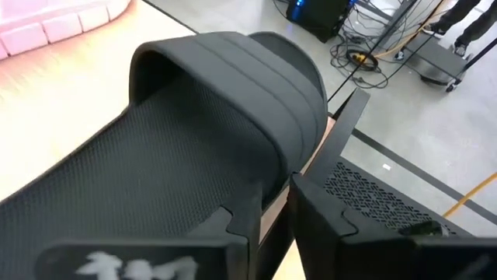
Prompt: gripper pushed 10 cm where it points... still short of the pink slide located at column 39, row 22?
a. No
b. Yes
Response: a

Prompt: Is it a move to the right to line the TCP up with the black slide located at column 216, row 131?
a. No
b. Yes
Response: a

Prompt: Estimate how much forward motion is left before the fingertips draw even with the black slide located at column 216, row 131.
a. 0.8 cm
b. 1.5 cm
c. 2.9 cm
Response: c

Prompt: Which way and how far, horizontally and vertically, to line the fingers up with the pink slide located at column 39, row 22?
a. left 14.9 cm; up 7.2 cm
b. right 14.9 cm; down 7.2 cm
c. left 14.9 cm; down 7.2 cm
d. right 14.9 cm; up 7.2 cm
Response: a

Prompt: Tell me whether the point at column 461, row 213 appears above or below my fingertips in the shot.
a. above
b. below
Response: b

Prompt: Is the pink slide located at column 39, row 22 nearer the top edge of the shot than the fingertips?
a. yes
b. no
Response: a

